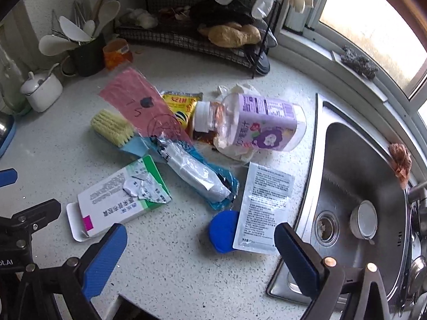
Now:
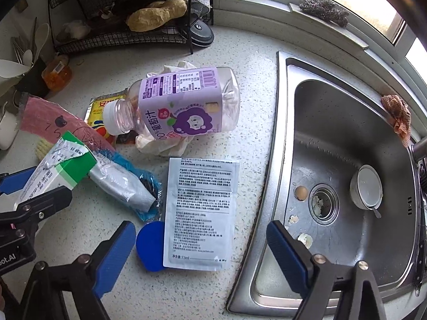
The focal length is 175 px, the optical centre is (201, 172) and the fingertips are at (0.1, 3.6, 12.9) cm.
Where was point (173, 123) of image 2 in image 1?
[255, 136]
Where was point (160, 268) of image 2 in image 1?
[228, 250]
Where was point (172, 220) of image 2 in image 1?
[246, 210]
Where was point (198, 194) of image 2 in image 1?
[266, 193]
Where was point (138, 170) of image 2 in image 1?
[214, 166]
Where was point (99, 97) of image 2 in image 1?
[170, 92]
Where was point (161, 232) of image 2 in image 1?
[234, 219]
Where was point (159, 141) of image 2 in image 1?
[235, 146]
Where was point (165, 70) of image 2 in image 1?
[236, 87]
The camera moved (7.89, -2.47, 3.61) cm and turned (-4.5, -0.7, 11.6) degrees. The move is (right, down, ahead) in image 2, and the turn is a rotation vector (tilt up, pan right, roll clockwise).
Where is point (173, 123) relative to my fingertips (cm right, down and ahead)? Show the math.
Match in image 1: (255, 136)
Lens distortion: small
Without the rotation = (255, 136) rotated by (4.5, 0.7, -11.6) degrees = (249, 111)
Shift in x = 249 - 173 = 76 px
Pixels from centre = 249 - 201 = 48 px
Depth = (focal length * move right - pixels from centre * move ahead) / shift = (175 * 7.89 - 48 * 3.61) / 76 = (1380.75 - 173.28) / 76 = 1207.47 / 76 = 15.9 cm
Right of the camera: about -2.6 cm
Down from the camera: about -4.6 cm
Offset = (right, down, depth) - fingertips = (-2.6, -4.6, 15.9) - (0.1, 3.6, 12.9) = (-2.7, -8.2, 3.0) cm
Would the fingertips close on that exact spot? no
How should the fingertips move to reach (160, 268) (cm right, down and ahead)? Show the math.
Match in image 1: (228, 250)
Lens distortion: too large to triangulate
Depth by eye: about 13.2 cm
Right of the camera: about -3.6 cm
Down from the camera: about 8.4 cm
Offset = (right, down, depth) - fingertips = (-3.6, 8.4, 13.2) - (0.1, 3.6, 12.9) = (-3.7, 4.8, 0.3) cm
Would the fingertips close on that exact spot? no
